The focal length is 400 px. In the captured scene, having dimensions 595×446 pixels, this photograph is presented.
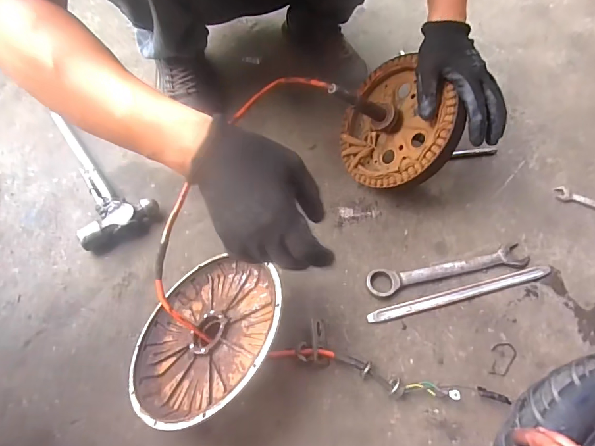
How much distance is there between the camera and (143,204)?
59.3 centimetres

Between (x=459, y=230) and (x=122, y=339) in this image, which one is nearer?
(x=122, y=339)

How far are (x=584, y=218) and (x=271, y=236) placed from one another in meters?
0.58

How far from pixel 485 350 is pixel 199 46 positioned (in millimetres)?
640

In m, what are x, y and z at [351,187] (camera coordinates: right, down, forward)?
(0.089, -0.058, 0.655)

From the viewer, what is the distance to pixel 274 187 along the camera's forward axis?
318 millimetres

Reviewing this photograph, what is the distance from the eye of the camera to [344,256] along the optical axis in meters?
0.60

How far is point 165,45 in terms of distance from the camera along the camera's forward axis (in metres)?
0.57

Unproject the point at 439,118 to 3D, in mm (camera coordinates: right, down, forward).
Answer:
(189, -141, 535)

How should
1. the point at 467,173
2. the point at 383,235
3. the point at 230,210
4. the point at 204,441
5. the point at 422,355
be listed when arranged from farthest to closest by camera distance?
1. the point at 467,173
2. the point at 383,235
3. the point at 422,355
4. the point at 204,441
5. the point at 230,210

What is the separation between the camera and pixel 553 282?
596 millimetres

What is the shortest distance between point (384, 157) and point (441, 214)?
0.14 meters

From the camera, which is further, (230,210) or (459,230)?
(459,230)

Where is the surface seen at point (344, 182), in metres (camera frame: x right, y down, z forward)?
(0.078, -0.067, 0.659)

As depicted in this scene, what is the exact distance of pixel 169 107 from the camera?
0.32m

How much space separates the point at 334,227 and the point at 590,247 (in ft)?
1.32

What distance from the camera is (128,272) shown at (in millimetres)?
585

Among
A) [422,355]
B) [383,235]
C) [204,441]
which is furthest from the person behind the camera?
[383,235]

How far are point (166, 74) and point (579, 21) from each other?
87.1 centimetres

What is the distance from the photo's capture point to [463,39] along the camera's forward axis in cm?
53.1

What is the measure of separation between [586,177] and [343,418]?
0.58 m

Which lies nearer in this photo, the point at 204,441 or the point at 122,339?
the point at 204,441

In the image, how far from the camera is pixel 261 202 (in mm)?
317
